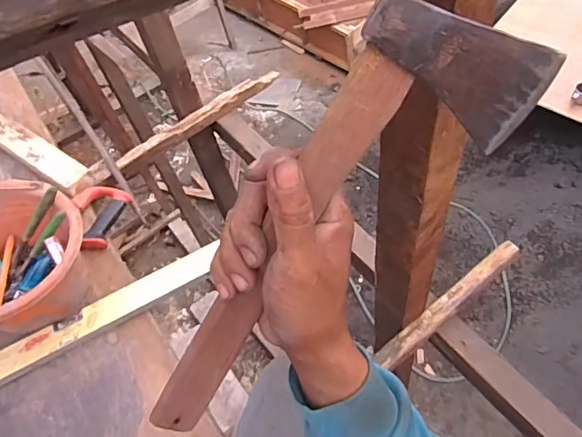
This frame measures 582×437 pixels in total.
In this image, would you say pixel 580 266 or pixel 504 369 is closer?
pixel 504 369

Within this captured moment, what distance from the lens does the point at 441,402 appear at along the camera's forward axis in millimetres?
2460

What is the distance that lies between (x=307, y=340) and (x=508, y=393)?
615mm

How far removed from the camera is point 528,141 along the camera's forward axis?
8.557ft

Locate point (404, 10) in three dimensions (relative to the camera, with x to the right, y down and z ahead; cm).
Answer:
(5.5, -9.8, 22.4)

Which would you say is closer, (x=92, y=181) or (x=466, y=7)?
(x=466, y=7)

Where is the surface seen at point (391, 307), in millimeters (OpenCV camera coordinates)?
(160, 138, 762)

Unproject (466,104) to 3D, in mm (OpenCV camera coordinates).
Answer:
(93, -60, 248)

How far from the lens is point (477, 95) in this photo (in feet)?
0.804

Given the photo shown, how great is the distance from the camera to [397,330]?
794mm

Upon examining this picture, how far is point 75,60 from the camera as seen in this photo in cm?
241.9

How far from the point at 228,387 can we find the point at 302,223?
0.554 meters

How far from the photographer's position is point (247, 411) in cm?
73.2

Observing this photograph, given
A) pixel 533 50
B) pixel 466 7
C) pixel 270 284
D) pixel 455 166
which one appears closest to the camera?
pixel 533 50

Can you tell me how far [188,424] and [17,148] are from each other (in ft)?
2.945

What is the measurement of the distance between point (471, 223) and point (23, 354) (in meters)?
2.334

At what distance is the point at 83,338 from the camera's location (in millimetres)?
846

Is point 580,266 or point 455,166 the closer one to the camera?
point 455,166

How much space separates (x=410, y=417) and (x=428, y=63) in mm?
240

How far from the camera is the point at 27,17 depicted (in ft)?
0.440

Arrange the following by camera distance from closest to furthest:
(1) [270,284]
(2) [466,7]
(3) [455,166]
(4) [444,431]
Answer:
(1) [270,284] → (2) [466,7] → (3) [455,166] → (4) [444,431]

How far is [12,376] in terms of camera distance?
32.99 inches

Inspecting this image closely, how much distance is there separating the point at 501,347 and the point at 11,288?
6.992 feet
